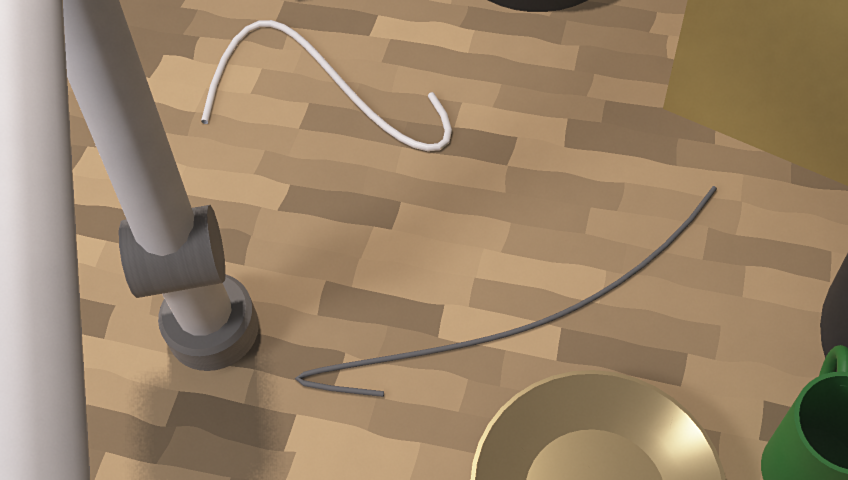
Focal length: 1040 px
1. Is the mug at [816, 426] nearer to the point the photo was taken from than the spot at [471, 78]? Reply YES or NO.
YES
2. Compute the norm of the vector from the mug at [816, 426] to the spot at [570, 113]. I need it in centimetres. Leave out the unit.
33.8
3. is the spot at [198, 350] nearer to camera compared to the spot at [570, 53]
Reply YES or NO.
YES
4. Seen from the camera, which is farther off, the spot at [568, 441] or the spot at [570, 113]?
spot at [570, 113]
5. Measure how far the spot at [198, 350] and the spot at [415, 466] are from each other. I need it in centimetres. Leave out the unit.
18.5
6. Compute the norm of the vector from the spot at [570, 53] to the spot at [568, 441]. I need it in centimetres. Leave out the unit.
37.7
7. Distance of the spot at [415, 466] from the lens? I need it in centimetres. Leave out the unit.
76.6
